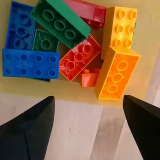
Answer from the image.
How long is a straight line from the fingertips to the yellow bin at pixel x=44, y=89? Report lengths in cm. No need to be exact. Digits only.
13
